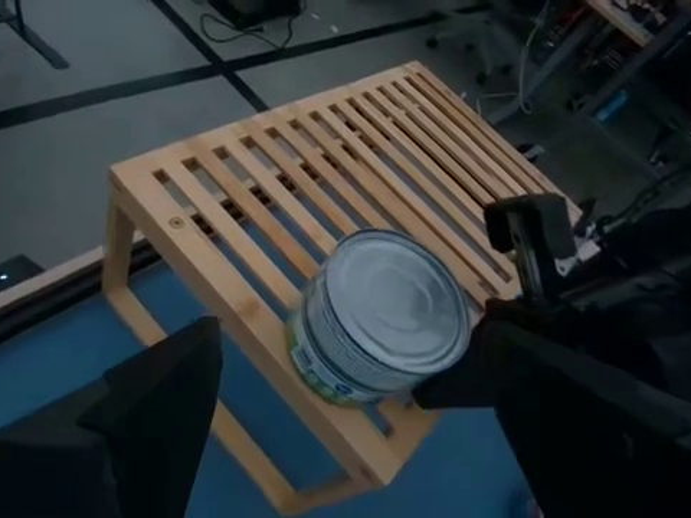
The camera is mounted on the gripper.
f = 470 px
What's the camera depth reading for the point at x=20, y=216?

~128.1 cm

Compared with the point at x=252, y=258, is the point at x=35, y=88 farther from the camera?

Yes

Distance of the point at x=494, y=107 relative to the point at x=674, y=360?

~297.7 cm

I want to know how far the point at x=674, y=360 is from the camera.

~21.0 cm

Give me the depth of the point at x=324, y=369.

~24.9 cm

how far between the point at x=252, y=258 and the point at x=20, y=216

~133.0 cm

